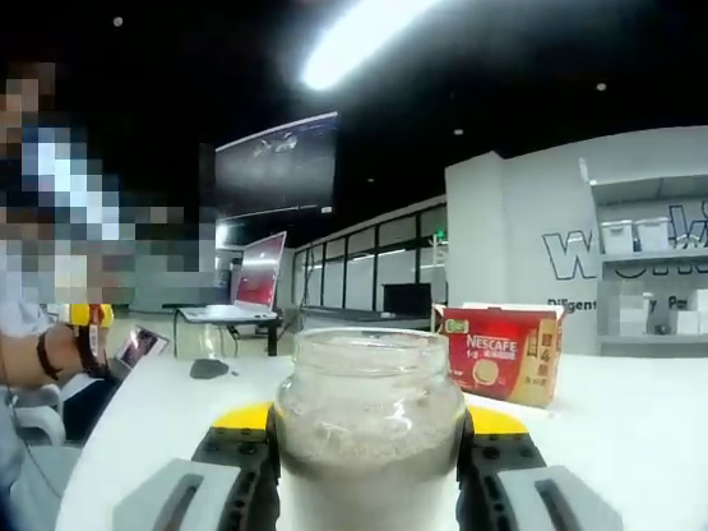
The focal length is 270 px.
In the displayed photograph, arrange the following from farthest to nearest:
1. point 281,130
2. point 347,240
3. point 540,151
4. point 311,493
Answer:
point 347,240 > point 540,151 > point 281,130 > point 311,493

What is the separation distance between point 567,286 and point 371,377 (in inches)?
105.62

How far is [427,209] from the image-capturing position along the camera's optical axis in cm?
406.3

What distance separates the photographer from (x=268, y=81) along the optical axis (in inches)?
73.51

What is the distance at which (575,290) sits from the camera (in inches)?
72.09

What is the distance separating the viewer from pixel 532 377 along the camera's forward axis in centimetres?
35.3

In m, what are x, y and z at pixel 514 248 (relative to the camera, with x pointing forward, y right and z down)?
(2.415, 1.644, -0.200)

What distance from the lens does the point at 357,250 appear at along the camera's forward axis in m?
5.267

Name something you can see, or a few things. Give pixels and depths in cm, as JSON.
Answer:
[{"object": "red box", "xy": [510, 354], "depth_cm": 39.6}, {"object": "cup", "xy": [368, 443], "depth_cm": 6.5}]

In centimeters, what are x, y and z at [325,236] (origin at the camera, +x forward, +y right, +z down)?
(597.6, -62.7, -64.0)

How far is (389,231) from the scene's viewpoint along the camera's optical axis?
15.559ft

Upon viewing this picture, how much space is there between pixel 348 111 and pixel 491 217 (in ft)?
5.804

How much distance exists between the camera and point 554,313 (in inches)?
13.45

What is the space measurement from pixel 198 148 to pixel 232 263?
3446 millimetres

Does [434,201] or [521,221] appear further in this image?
[434,201]

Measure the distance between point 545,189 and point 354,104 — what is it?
205.9 centimetres

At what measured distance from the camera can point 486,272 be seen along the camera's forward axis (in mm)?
2439
